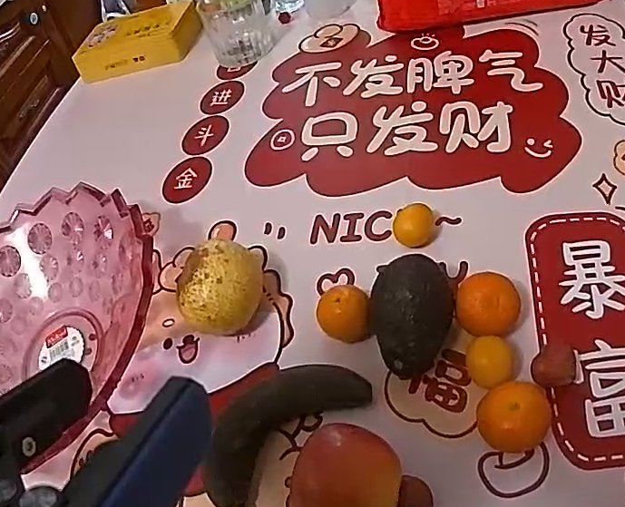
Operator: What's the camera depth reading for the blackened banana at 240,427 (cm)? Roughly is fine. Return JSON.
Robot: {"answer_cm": 35}
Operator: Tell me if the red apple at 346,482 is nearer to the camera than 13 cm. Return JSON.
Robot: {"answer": false}
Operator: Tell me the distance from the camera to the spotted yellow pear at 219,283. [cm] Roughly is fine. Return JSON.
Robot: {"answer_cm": 39}
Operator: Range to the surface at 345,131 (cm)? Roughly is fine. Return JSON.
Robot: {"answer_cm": 54}
